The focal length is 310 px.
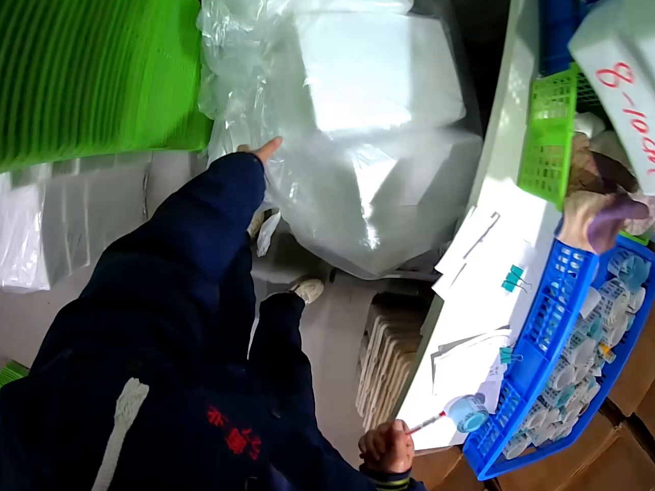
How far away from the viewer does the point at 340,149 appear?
0.494 m

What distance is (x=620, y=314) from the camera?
0.440 metres

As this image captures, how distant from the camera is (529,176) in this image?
0.367 meters

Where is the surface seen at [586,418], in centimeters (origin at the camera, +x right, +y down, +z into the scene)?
(71.9, 46.1, 53.3)

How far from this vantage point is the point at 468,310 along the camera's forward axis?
1.482 feet

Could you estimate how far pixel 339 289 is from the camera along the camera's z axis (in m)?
1.197

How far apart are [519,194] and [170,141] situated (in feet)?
2.060

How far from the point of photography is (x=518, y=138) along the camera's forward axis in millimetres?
386

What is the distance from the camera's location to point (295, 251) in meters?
1.139

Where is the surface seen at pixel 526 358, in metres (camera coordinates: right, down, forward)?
(0.369, 0.203, 0.466)

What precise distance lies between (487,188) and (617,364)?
0.645m

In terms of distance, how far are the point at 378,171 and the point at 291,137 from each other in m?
0.194

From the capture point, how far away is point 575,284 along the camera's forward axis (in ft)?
1.260

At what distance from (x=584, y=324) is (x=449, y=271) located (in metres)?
0.358

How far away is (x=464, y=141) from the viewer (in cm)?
54.5

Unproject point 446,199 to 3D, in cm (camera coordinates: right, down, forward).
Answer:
(23.1, -9.6, 58.0)
